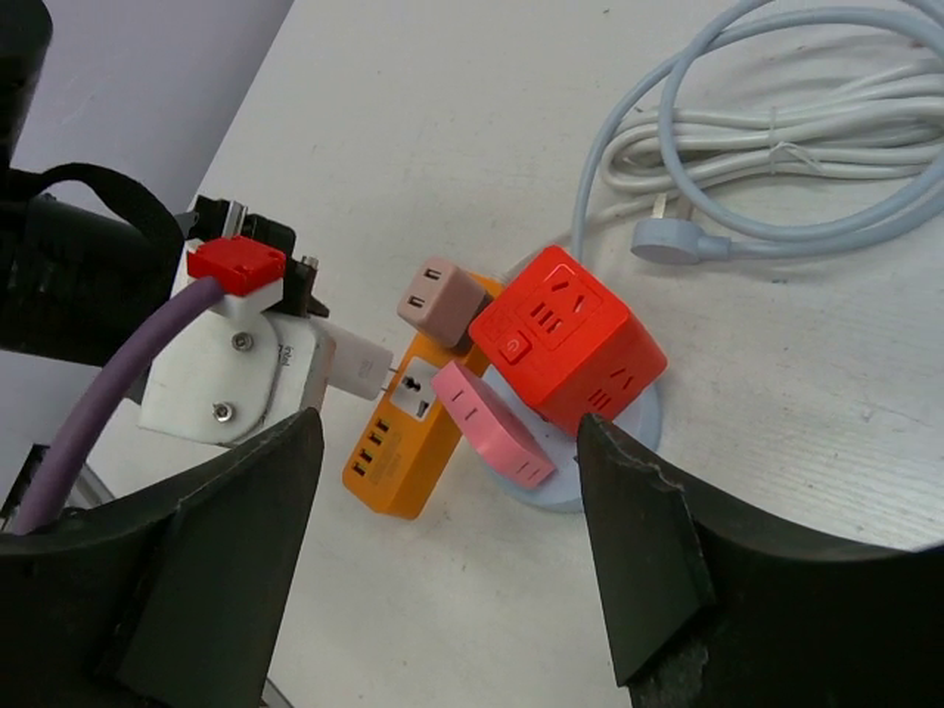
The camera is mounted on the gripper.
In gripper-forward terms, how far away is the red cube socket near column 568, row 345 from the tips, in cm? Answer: Roughly 7.8 centimetres ahead of the tips.
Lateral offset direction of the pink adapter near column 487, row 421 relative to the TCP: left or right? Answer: Easy: right.
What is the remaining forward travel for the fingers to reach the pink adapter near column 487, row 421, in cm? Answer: It's 6.0 centimetres.
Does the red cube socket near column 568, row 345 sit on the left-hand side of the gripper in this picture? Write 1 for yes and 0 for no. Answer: 0
